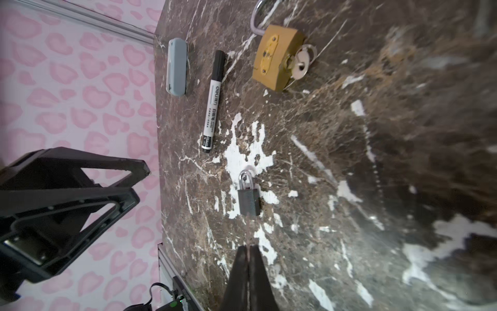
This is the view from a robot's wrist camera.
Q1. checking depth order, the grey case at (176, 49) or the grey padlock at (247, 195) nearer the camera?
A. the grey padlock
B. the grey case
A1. A

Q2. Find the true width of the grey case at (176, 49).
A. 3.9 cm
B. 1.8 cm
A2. A

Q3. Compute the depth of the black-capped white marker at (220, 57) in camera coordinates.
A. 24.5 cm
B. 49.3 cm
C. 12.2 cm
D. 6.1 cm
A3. A

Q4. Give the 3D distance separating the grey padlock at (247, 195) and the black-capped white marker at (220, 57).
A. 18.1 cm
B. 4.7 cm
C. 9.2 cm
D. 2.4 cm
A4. A

